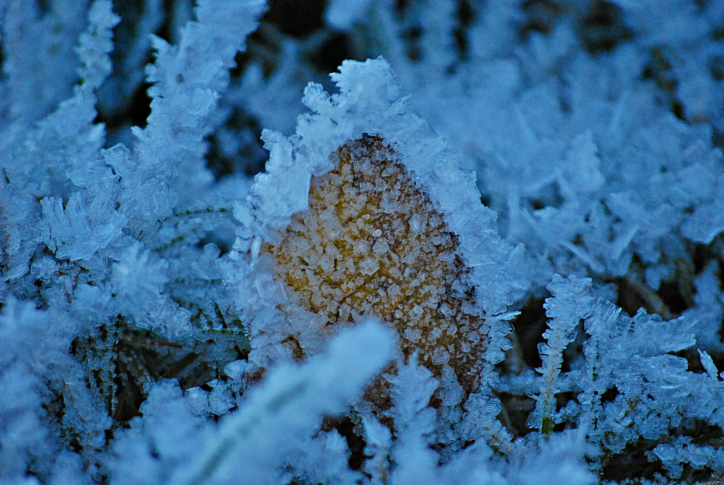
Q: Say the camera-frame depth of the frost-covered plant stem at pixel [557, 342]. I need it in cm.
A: 10.1 centimetres
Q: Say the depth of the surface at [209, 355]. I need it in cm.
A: 10.9 centimetres
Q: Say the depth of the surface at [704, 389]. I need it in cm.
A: 10.3 centimetres
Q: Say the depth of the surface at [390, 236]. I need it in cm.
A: 9.7 centimetres
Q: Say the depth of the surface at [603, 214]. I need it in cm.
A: 12.6 centimetres
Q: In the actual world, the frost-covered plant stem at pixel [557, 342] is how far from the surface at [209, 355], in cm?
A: 4.5 centimetres
